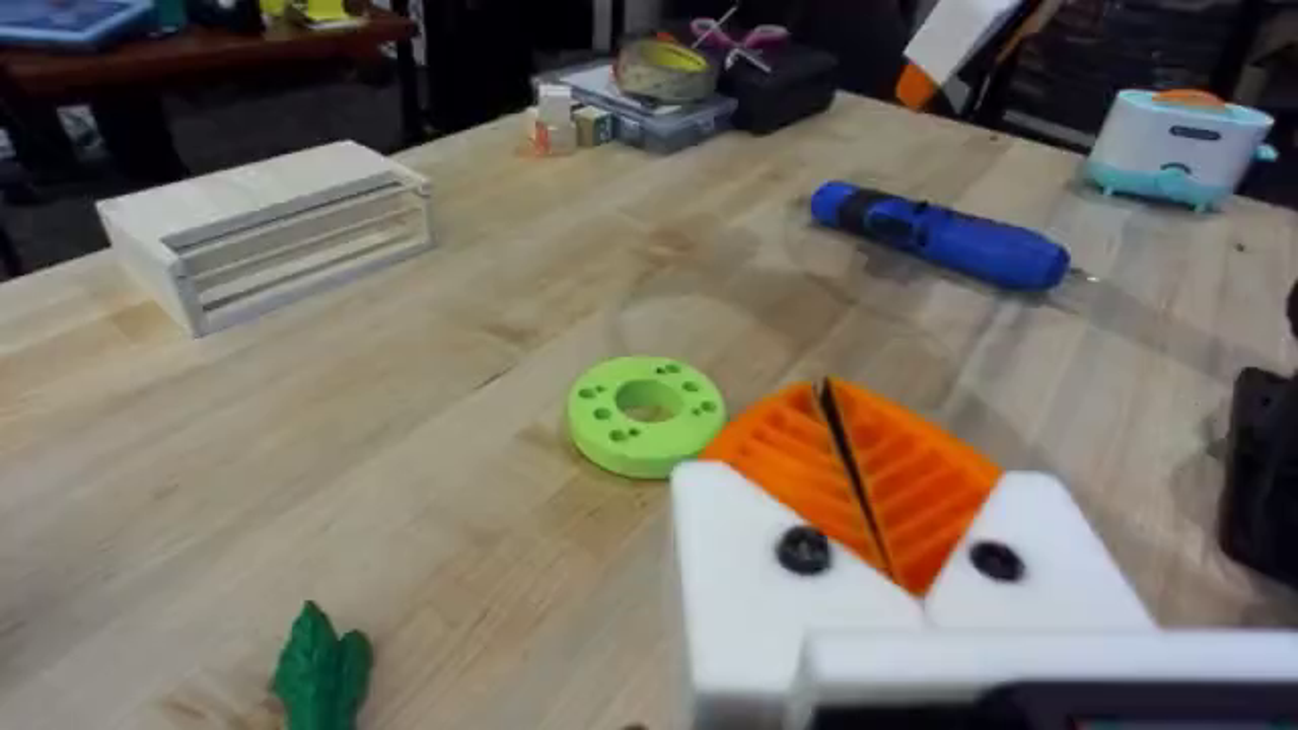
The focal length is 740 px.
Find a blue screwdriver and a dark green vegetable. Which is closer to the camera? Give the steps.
Blue screwdriver: at (944, 230), depth ≈ 58.0 cm
Dark green vegetable: at (321, 666), depth ≈ 27.1 cm
Depths: 27.1 < 58.0
Answer: dark green vegetable
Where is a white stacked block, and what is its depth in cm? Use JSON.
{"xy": [266, 230], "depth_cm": 48.7}
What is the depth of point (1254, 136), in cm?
67.5
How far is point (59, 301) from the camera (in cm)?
48.0
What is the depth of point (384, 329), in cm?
48.0
